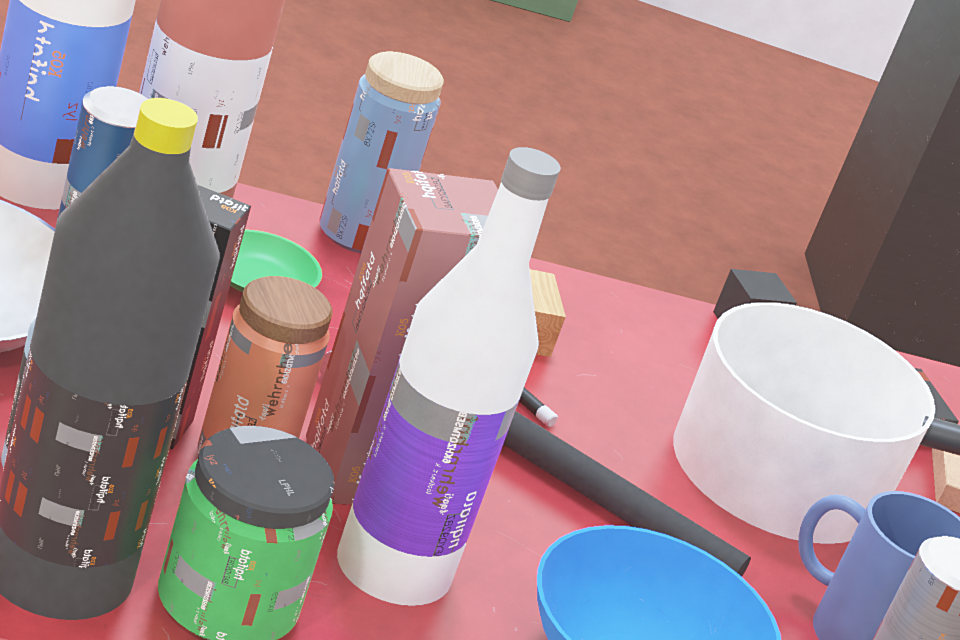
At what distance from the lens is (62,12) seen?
1.459 metres

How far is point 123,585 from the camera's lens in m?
1.191

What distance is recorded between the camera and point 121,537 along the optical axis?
1.160 metres

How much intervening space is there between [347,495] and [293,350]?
12.1cm

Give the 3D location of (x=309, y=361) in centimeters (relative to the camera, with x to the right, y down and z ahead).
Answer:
(-10.7, 2.6, 128.4)

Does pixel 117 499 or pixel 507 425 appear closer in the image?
pixel 117 499

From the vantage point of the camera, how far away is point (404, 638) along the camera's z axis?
4.102 feet

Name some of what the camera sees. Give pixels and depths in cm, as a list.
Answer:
- bottle (106, 375): 108.8 cm

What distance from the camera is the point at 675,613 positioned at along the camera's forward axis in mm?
1321

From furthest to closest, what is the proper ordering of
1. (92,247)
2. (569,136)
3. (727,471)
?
1. (569,136)
2. (727,471)
3. (92,247)

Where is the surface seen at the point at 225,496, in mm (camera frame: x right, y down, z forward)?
(-142, 99, 1147)

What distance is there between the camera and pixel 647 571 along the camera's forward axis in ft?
4.351

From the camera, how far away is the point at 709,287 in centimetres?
362.2

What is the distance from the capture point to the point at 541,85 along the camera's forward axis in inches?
163.10

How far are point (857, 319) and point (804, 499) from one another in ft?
6.916

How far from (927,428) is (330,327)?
440 millimetres

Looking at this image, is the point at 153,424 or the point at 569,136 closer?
the point at 153,424

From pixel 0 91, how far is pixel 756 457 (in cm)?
61.3
